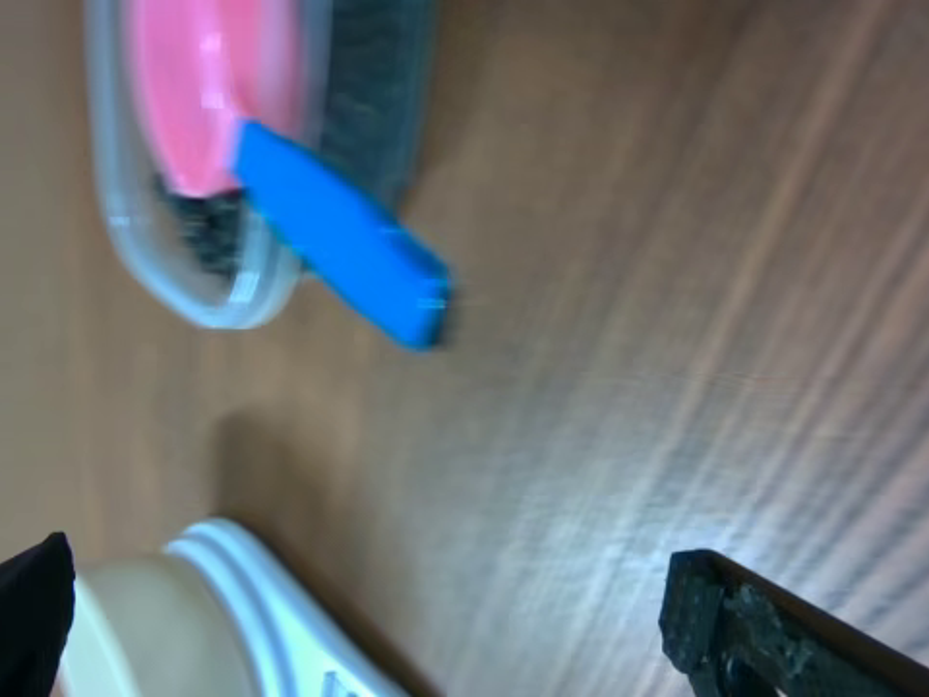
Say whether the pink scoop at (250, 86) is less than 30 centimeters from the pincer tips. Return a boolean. true
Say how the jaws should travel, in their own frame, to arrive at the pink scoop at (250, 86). left: 3.5 centimeters, up: 6.5 centimeters and forward: 10.9 centimeters
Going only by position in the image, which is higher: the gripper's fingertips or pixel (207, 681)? the gripper's fingertips
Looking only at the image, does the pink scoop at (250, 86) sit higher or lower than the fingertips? higher
